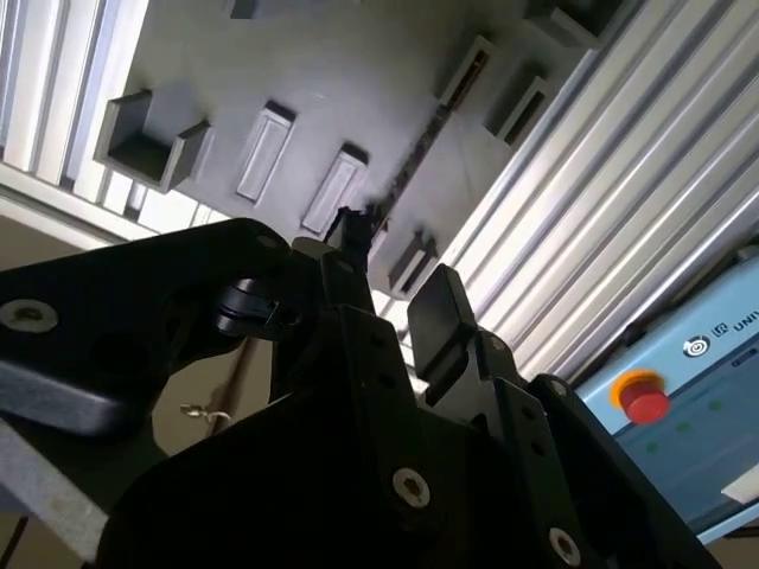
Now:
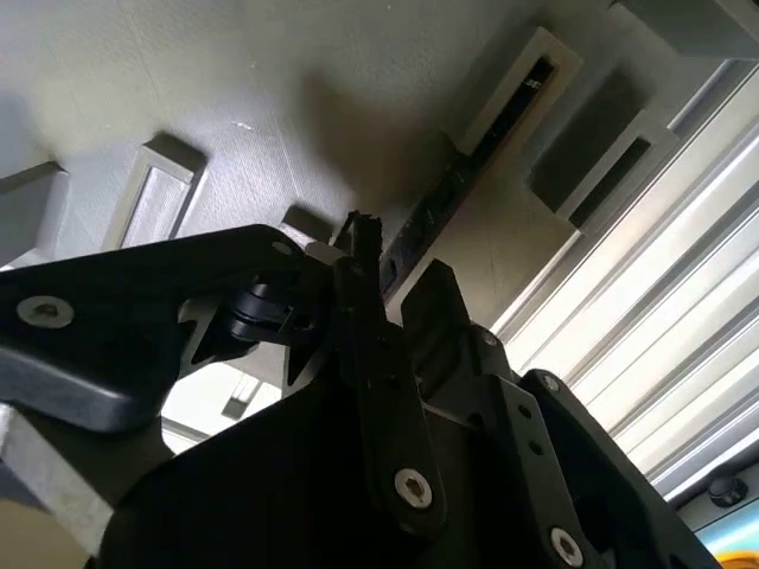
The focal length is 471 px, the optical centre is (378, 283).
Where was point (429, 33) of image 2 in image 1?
[422, 38]
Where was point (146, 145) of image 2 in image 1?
[264, 106]
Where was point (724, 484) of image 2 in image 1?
[633, 333]
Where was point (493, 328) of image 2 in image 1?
[469, 223]
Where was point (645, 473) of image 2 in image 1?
[581, 331]
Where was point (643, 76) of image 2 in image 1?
[544, 58]
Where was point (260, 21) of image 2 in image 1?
[328, 35]
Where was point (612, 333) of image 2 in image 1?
[546, 225]
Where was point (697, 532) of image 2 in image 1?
[612, 364]
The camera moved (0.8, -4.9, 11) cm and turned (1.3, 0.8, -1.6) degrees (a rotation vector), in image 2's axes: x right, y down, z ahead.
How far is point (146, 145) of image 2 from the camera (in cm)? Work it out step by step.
In image 1: (264, 106)
Lens distortion: small
Corrected for the turn = (264, 106) rotated by (-1.3, -0.8, 1.6) degrees = (263, 114)
Shift in x = 263 − 146 = 117 px
Pixels from centre = 263 − 378 = -115 px
Depth = (focal length × move right − pixels from centre × move ahead) / shift = (471 × 0.8 − (-115) × 11) / 117 = (376.8 − (-1265)) / 117 = 1641.8 / 117 = 14.0 cm
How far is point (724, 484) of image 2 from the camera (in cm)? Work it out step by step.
In image 1: (633, 333)
Lens distortion: small
Corrected for the turn = (633, 333) rotated by (-1.3, -0.8, 1.6) degrees = (624, 350)
Shift in y = 350 − 484 = -134 px
Pixels from centre = 350 − 283 = 67 px
Depth = (focal length × move down − pixels from centre × move ahead) / shift = (471 × (-4.9) − 67 × 11) / (-134) = (-2307.9 − 737) / (-134) = -3044.9 / (-134) = 22.7 cm
